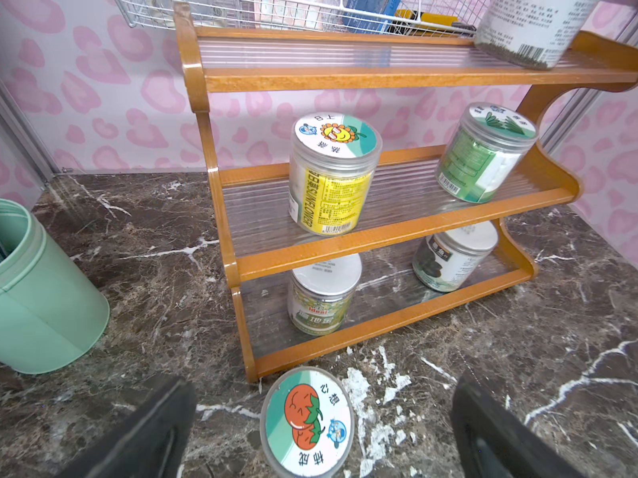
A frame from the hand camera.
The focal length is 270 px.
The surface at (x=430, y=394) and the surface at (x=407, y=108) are 521 millimetres apart.
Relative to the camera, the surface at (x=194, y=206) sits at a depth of 494 millimetres.
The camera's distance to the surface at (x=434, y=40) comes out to 272 millimetres.
